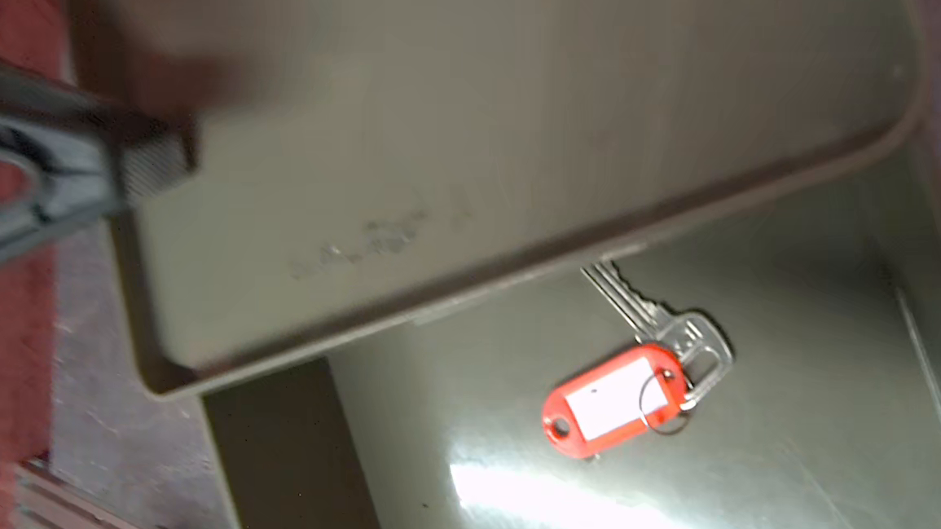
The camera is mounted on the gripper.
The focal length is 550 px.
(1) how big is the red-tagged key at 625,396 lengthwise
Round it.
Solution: About 5 cm
